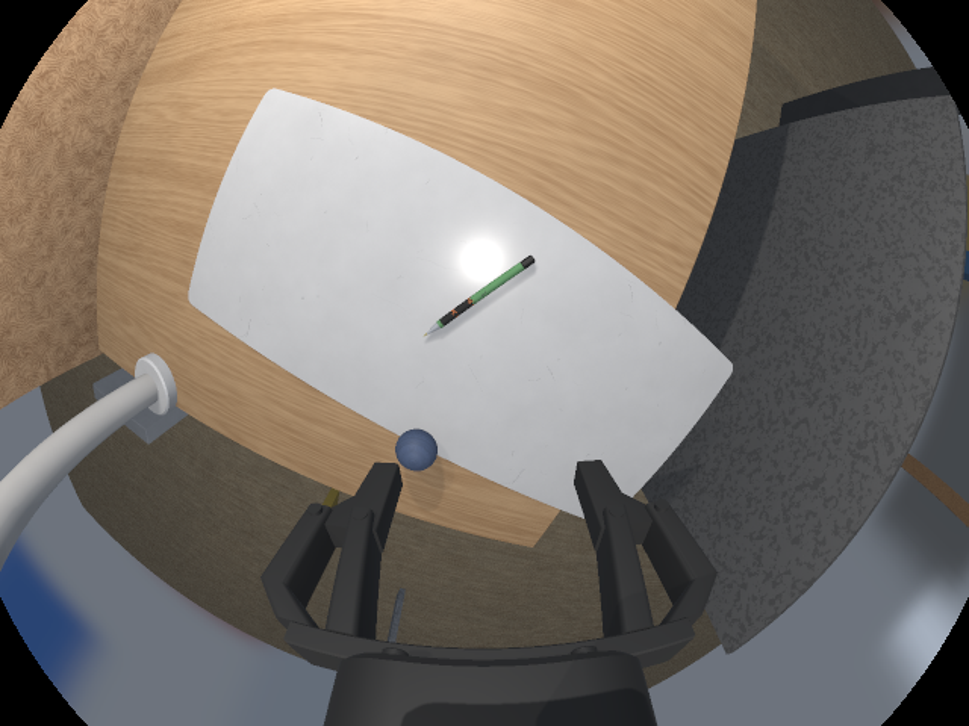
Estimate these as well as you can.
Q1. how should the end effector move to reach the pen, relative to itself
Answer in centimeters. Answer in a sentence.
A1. It's 0.4 centimeters to the left, 3.1 centimeters up and 19.6 centimeters forward.

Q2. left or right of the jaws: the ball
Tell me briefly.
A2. Left, I think.

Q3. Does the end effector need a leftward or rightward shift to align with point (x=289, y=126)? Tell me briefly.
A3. left

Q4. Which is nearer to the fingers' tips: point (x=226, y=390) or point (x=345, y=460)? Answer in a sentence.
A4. Closest is point (x=345, y=460).

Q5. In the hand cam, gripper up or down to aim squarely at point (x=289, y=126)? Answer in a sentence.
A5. Go up.

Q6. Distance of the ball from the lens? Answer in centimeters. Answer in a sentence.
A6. The depth is 30.3 centimeters.

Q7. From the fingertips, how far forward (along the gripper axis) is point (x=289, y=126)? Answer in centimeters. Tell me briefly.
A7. 20.8 centimeters more.

